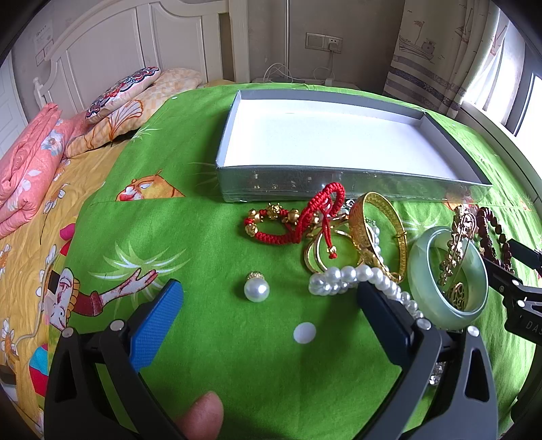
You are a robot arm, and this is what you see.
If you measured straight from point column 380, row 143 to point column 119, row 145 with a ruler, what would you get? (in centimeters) Around 74.9 cm.
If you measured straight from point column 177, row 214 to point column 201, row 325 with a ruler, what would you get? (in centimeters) Around 8.3 cm.
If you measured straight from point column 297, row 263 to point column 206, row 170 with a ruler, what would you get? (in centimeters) Around 11.3 cm.
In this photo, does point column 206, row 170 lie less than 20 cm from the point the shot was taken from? Yes.
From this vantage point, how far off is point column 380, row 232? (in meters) I'd estimate 0.136 m.
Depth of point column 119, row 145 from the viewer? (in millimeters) Approximately 545 mm.
